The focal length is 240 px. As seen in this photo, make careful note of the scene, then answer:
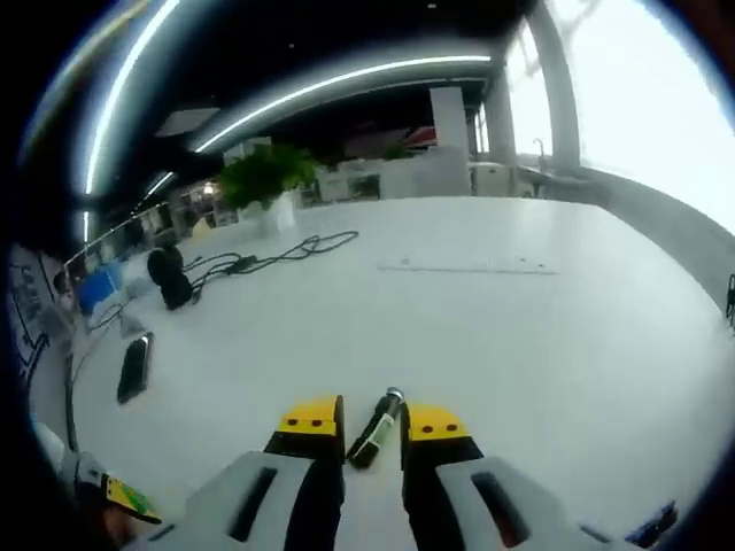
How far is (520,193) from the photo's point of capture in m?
2.081

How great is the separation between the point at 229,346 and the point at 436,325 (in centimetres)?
26.8

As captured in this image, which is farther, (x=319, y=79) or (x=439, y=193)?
(x=319, y=79)

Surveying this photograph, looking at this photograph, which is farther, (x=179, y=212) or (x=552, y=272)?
(x=179, y=212)

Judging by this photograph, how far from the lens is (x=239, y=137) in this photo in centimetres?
388.3

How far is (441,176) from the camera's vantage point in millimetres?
1153

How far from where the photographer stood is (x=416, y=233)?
547mm

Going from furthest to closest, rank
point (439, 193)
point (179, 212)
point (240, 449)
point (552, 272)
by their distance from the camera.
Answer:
point (179, 212)
point (439, 193)
point (552, 272)
point (240, 449)

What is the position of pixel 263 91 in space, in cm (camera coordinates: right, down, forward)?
(-197.5, -328.4, 279.4)

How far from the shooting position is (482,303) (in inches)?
11.19

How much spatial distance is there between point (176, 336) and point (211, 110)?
4627mm

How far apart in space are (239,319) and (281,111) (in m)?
5.084

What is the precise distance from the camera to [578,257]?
34.4cm

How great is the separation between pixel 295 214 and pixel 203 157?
5318mm

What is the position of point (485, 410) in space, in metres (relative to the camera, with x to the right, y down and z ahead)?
(0.083, 0.099, 0.162)

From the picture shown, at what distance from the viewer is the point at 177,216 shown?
3.988 m

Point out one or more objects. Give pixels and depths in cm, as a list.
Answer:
- white bench [482, 333]: 24.0 cm
- small dark bottle [378, 427]: 15.1 cm

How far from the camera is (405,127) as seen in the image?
444.2 centimetres
